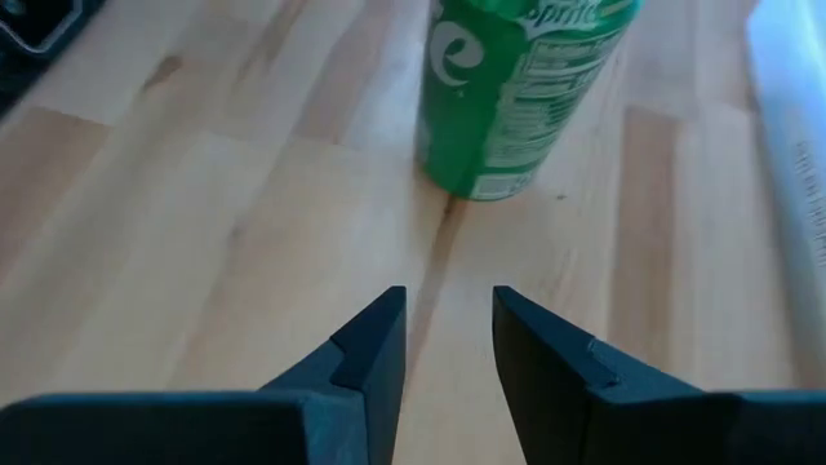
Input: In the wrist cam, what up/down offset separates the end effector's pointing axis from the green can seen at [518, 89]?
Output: up by 5.2 cm
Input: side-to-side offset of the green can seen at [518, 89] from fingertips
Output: right by 2.3 cm
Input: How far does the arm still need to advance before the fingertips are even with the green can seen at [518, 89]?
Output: 4.5 cm
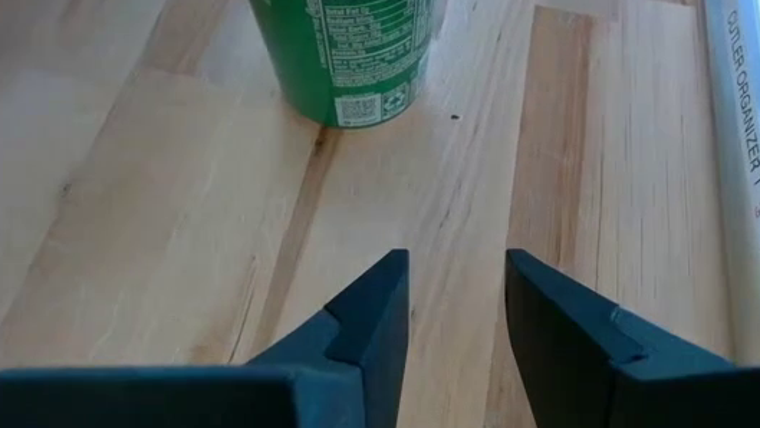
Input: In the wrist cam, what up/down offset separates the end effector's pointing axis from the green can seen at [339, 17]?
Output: up by 5.5 cm
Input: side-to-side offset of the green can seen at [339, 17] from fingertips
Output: left by 3.3 cm
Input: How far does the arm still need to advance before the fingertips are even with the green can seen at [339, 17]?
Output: 4.6 cm
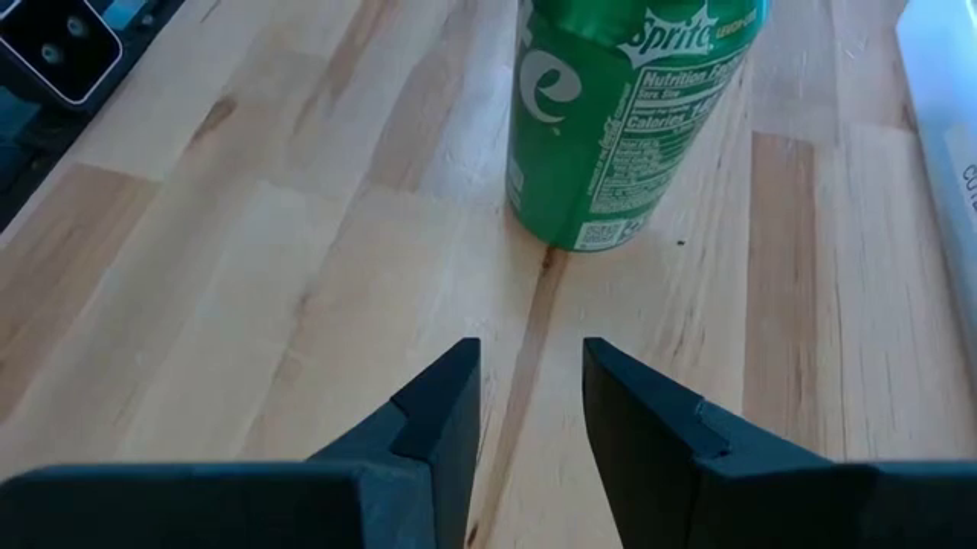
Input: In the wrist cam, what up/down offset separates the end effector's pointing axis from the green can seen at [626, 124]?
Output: up by 4.7 cm
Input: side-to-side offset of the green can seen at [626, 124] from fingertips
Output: right by 2.7 cm
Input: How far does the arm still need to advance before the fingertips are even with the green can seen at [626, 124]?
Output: 4.6 cm
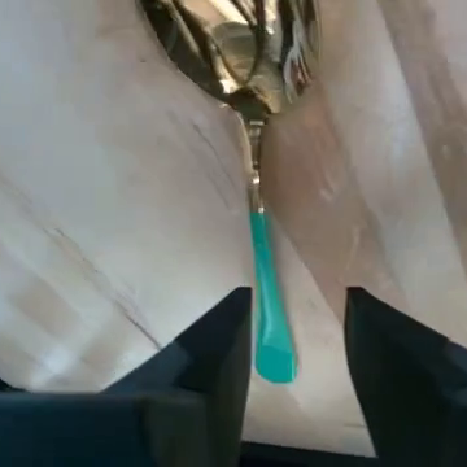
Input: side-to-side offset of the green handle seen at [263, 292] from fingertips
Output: left by 0.9 cm
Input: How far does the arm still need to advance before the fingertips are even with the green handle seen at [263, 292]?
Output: 2.8 cm
